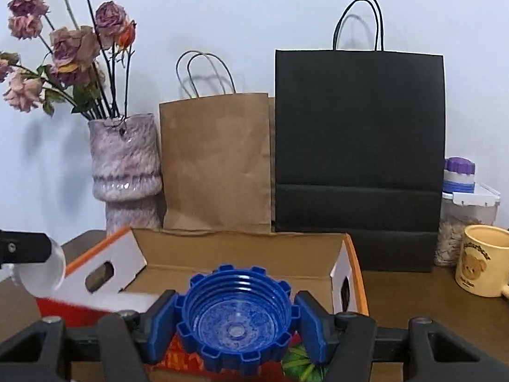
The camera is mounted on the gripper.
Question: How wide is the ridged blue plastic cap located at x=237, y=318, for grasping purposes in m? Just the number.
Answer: 0.045

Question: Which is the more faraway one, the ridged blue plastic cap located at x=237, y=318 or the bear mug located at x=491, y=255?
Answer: bear mug

